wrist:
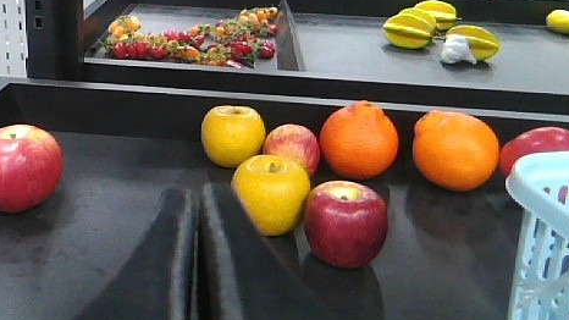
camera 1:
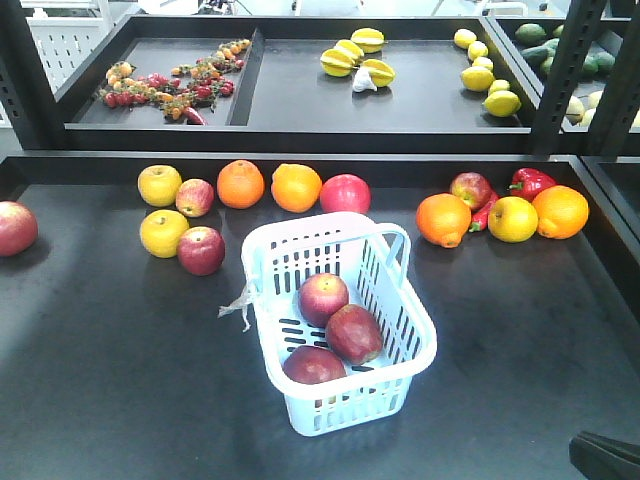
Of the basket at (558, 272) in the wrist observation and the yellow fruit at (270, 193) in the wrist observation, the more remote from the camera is the yellow fruit.
